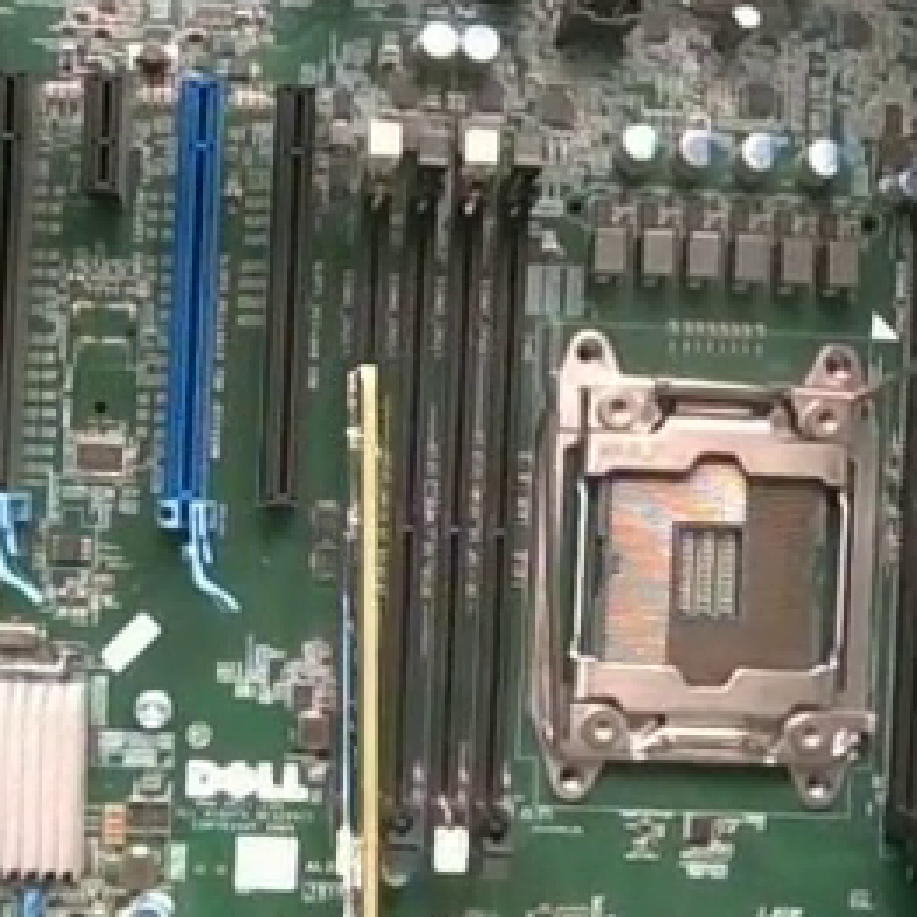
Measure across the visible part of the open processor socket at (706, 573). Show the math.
Actual span ≈ 8.5 cm
Edge pixels: (701, 765), (711, 383)
Span in the image = √((711 - 701)² + (765 - 383)²) = 382 px
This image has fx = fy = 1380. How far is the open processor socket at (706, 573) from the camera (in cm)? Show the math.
Depth = focal length · actual span / span in the image = 1380 · 8.5 / 382 = 30.7 cm
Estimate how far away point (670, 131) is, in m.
0.309
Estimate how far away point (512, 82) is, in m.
0.308
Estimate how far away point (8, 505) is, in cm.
29.1
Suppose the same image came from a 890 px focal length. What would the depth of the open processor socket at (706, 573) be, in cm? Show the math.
Depth = focal length · actual span / span in the image = 890 · 8.5 / 382 = 19.8 cm
